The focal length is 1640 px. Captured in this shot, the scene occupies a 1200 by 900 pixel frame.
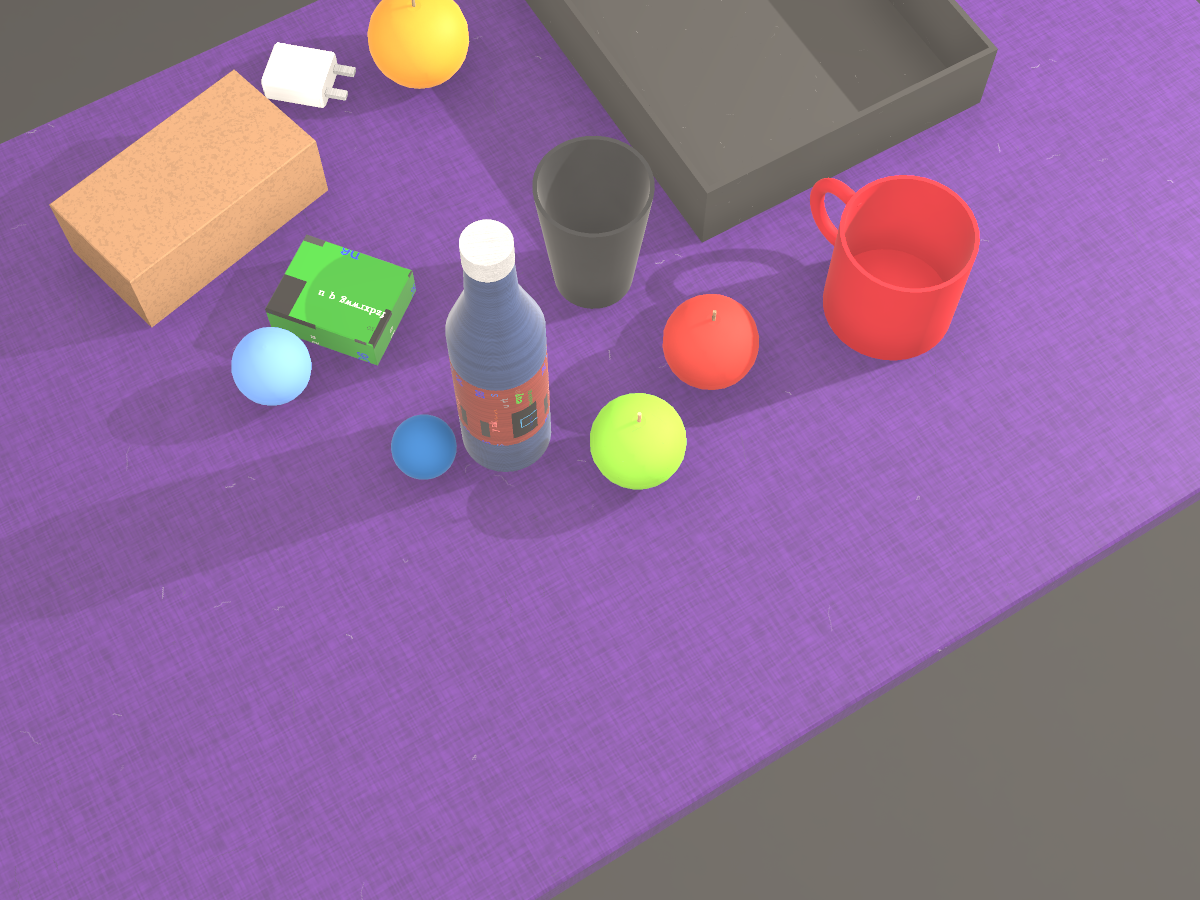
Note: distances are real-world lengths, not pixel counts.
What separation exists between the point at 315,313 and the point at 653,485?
260 mm

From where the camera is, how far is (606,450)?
3.419 feet

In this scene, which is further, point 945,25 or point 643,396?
point 945,25

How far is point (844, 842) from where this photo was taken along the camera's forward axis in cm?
179.3

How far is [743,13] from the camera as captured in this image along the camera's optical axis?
4.113 ft

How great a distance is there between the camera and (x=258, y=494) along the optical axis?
1079 mm

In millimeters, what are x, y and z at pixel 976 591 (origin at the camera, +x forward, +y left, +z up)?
(1051, -242, -91)

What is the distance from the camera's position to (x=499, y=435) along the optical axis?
40.86 inches

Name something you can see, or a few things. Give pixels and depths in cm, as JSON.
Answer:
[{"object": "mug", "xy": [896, 251], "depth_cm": 115.9}, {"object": "bottle", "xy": [498, 355], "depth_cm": 95.4}]

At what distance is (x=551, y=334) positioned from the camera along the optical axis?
1.133 metres

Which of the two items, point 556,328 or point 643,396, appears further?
point 556,328

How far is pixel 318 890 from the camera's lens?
3.174 feet

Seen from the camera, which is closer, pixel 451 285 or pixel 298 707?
pixel 298 707

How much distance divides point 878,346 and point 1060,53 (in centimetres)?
31.0

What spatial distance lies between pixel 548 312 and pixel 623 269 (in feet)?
0.234

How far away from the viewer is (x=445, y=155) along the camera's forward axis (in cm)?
119.9

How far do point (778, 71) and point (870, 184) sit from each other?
190 mm

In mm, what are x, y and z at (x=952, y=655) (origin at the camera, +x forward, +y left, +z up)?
(1888, -407, -237)
